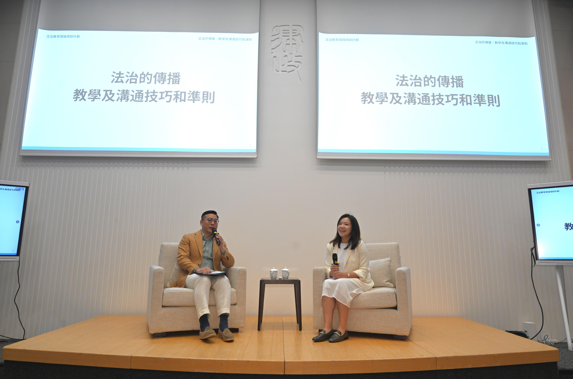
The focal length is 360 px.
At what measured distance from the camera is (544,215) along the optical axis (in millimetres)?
3143

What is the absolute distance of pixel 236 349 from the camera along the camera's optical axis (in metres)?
2.25

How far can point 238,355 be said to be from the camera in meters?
2.12

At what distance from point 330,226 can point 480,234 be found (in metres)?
1.51

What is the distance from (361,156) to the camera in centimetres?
364

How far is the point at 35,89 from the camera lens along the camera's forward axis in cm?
369

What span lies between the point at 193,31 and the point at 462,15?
293 centimetres

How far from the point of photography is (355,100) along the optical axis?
3713 millimetres

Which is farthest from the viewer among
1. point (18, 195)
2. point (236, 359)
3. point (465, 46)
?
point (465, 46)

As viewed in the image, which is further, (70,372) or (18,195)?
(18,195)

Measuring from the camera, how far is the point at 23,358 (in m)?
2.18

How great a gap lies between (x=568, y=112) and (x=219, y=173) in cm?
373

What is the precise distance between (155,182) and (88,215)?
0.74 m

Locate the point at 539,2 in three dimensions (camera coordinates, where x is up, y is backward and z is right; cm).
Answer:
(209, -401, 283)

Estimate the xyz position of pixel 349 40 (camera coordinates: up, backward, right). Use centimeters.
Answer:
(158, -382, 68)

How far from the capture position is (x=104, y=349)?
2.21 meters

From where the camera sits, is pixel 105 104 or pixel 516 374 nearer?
pixel 516 374

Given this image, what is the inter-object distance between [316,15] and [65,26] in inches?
106

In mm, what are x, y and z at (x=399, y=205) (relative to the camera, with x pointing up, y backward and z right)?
(-169, -3674, 1159)

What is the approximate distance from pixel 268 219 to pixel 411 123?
176 cm

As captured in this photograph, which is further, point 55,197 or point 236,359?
point 55,197

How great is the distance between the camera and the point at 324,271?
9.32 ft

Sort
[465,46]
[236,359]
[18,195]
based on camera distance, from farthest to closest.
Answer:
[465,46], [18,195], [236,359]
